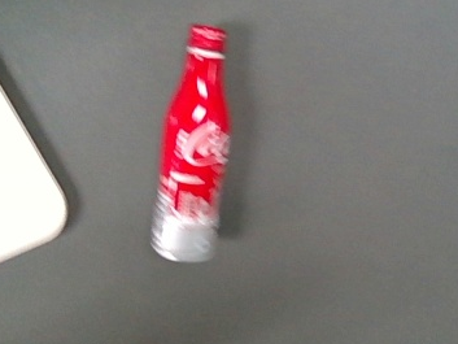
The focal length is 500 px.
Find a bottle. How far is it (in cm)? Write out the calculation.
Pixel: (195, 138)
Endpoints: (180, 260), (211, 27)
Span in pixels = √((211 − 180)² + (260 − 27)²) = 235 px
Actual span ≈ 18.4 cm
Depth = focal length × actual span / span in pixels = 500 × 18.4 / 235 = 39.1 cm
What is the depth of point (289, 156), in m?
0.434
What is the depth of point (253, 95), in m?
0.420
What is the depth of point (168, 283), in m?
0.469
